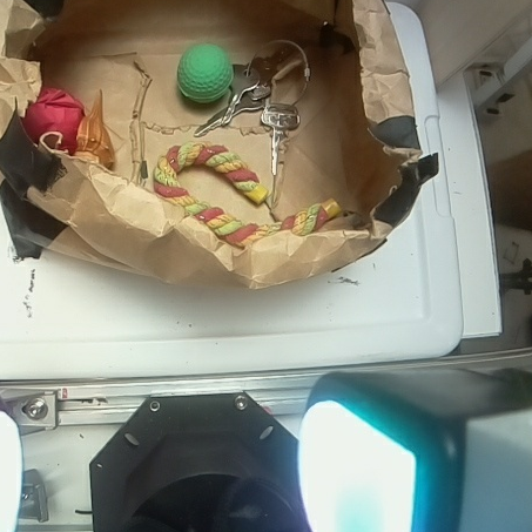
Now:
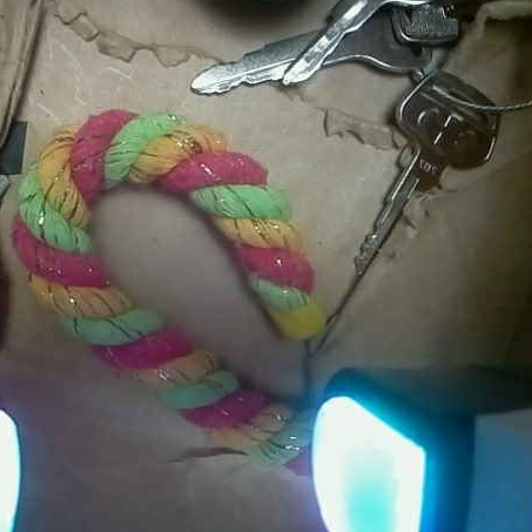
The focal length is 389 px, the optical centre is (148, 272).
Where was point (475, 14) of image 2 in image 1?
[271, 82]
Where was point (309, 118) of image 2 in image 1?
[235, 132]
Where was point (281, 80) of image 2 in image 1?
[221, 124]
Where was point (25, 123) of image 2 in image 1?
[145, 161]
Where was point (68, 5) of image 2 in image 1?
[149, 123]
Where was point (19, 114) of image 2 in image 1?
[143, 158]
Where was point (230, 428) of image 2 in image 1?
[250, 235]
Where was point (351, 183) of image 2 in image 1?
[257, 146]
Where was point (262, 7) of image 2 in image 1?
[208, 106]
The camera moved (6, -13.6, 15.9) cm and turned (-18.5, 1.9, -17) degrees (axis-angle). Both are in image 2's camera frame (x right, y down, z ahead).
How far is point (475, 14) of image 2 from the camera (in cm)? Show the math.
Same point in image 1: (271, 82)
Lens distortion: too large to triangulate
Depth by eye ≈ 8.7 cm
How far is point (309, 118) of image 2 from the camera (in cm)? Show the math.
Same point in image 1: (235, 132)
Lens distortion: small
With the camera's turn undone = (235, 132) rotated by (18.5, -1.9, 17) degrees = (300, 8)
Shift in y = 8 - 118 = -110 px
Pixels from centre = 8 - 272 = -264 px
Depth = (focal length × move down - pixels from centre × move ahead) / shift = (389 × (-13.6) - (-264) × 15.9) / (-110) = (-5290.4 - (-4197.6)) / (-110) = -1092.8 / (-110) = 9.9 cm
